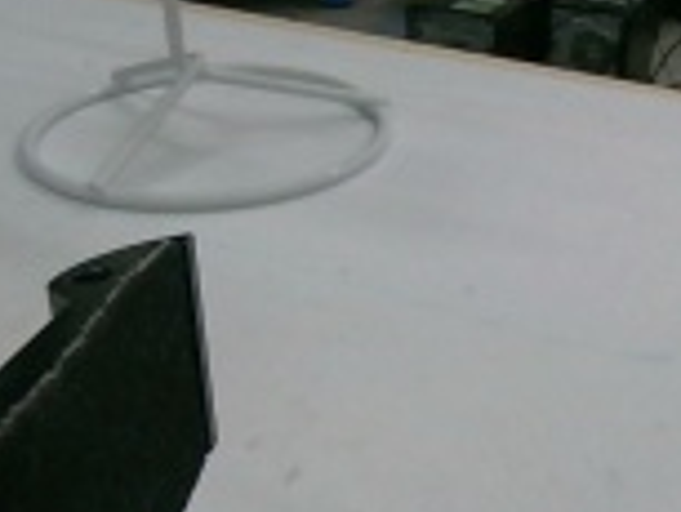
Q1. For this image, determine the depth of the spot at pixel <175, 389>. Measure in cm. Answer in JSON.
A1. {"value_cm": 9.5}

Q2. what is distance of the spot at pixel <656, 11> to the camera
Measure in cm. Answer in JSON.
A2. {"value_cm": 191.9}

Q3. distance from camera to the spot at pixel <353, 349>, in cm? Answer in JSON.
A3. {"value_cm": 25.7}

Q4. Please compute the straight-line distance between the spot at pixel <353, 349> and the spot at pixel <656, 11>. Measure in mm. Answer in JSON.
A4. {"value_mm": 1861}

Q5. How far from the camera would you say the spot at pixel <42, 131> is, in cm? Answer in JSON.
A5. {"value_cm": 38.8}

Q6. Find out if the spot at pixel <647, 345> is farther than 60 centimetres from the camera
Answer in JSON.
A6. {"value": false}

